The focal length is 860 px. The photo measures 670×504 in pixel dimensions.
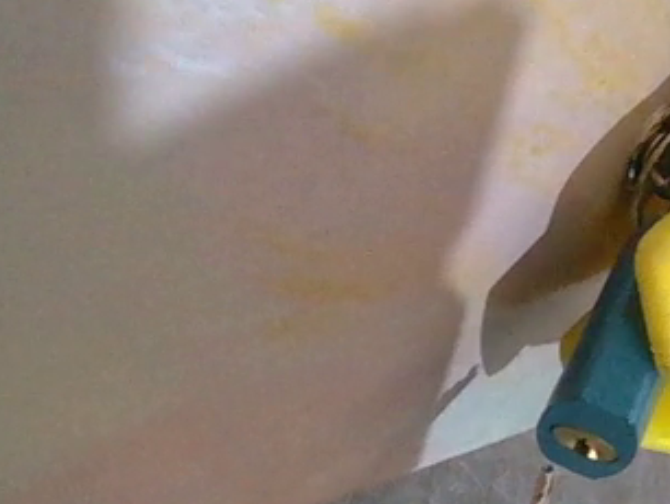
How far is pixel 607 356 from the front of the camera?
88 mm

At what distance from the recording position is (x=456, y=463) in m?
0.27

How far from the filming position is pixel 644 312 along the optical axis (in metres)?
0.09

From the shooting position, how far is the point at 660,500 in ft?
1.17

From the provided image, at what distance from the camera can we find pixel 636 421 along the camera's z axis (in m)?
0.09
